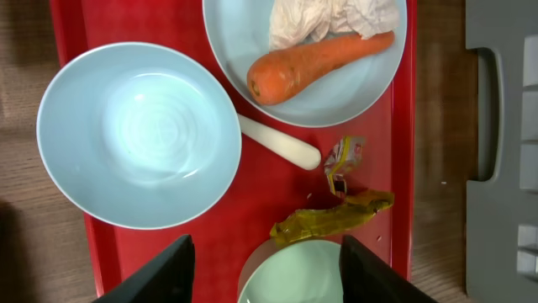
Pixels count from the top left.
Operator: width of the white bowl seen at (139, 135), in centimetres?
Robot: 11.8 centimetres.
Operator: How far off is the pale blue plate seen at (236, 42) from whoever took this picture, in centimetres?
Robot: 22.6 centimetres.
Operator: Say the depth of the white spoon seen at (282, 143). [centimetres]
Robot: 24.2 centimetres.
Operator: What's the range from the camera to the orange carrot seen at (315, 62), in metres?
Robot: 0.215 metres.
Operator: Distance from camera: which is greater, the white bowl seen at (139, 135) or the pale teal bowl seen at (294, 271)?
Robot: The pale teal bowl.
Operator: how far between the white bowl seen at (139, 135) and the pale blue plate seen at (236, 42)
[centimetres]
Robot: 10.9 centimetres.
